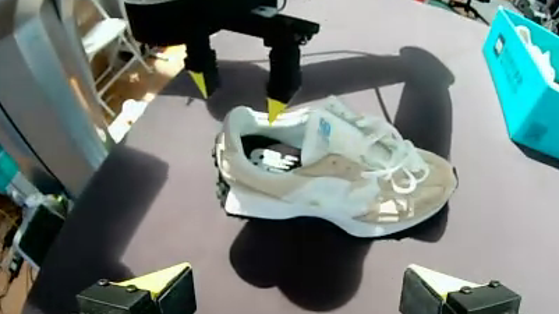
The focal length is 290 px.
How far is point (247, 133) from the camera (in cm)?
32.2
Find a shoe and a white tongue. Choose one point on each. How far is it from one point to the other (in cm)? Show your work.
Shoe: at (338, 165), depth ≈ 27.6 cm
White tongue: at (331, 133), depth ≈ 27.8 cm
Gap in the image plane ≈ 3.1 cm
Depth gap = 27.8 - 27.6 = 0.2 cm
Total distance = √(gap in the image plane² + depth gap²) = √(3.1² + 0.2²) = 3.1 cm
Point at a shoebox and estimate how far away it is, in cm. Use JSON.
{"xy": [548, 127], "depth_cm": 38.8}
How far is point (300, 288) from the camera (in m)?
0.296
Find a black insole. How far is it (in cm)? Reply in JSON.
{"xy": [278, 158], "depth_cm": 34.2}
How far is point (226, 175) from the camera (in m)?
0.300
